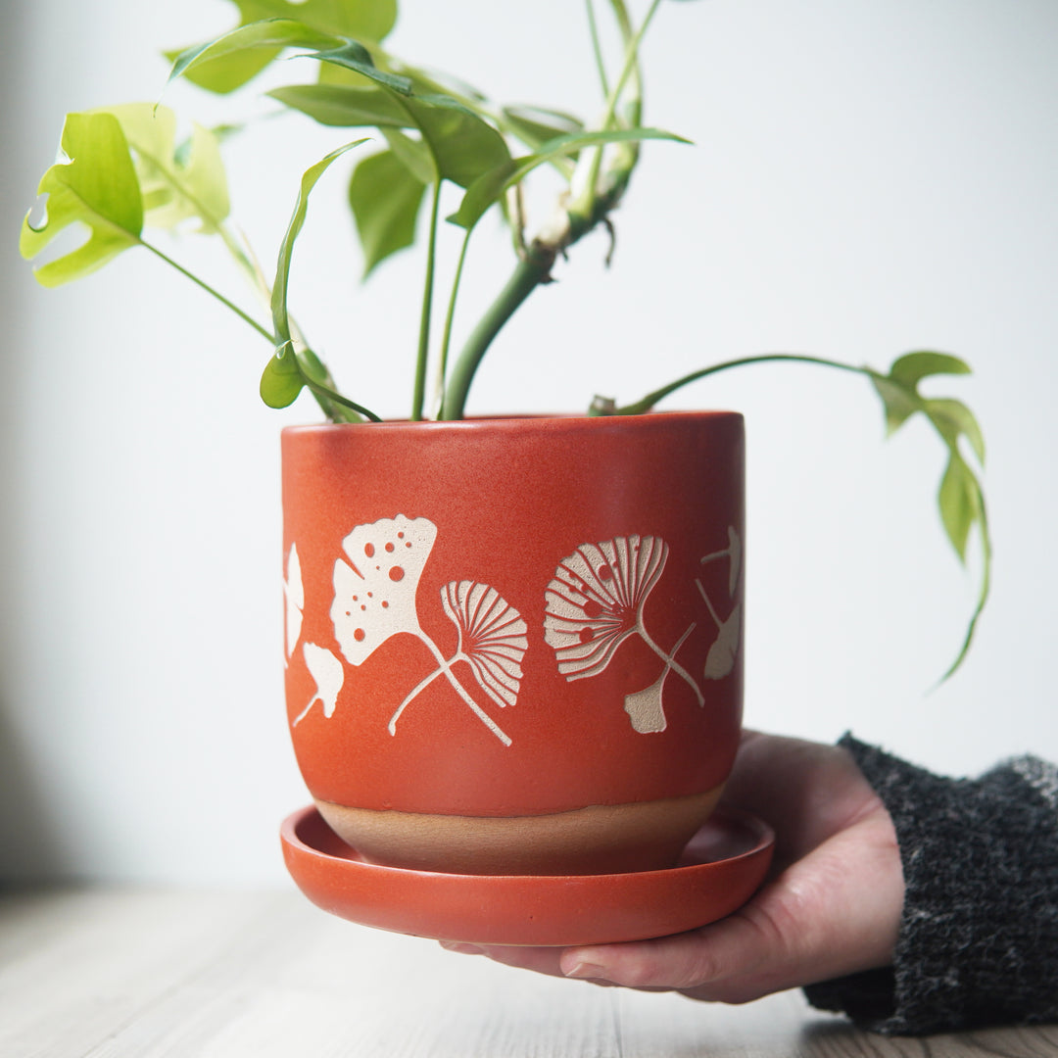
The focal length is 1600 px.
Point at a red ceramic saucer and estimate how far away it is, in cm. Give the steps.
Location: (536, 898)
Endpoints: (303, 889), (759, 882)
Apparent size = √((759 - 303)² + (889 - 882)²) = 456 px
True size ≈ 13.4 cm
Distance from the camera = focal length · true size / apparent size = 1600 · 13.4 / 456 = 47.0 cm
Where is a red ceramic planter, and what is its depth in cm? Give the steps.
Location: (514, 635)
Endpoints: (299, 762), (743, 502)
Apparent size = √((743 - 299)² + (762 - 502)²) = 515 px
True size ≈ 15.3 cm
Distance from the camera = focal length · true size / apparent size = 1600 · 15.3 / 515 = 47.5 cm
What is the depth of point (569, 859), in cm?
48.0
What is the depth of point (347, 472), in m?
0.482
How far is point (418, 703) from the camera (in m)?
0.473
